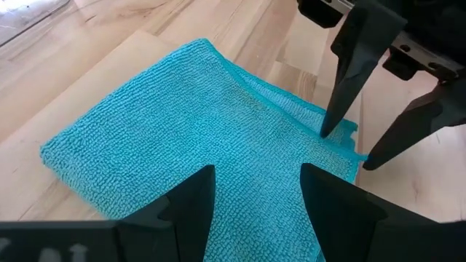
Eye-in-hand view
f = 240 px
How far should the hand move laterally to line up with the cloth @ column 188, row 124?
4.1 centimetres left, approximately.

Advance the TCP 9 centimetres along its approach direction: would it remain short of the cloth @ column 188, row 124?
nope

